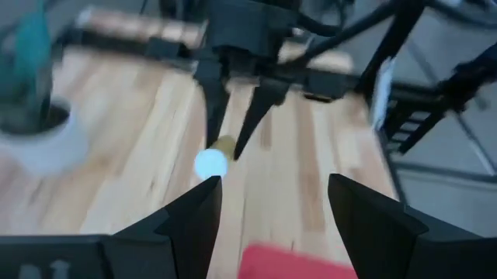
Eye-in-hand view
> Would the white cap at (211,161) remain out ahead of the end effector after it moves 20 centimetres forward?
No
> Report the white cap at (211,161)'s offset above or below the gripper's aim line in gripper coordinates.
Down: 3.7 centimetres
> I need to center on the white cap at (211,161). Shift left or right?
left
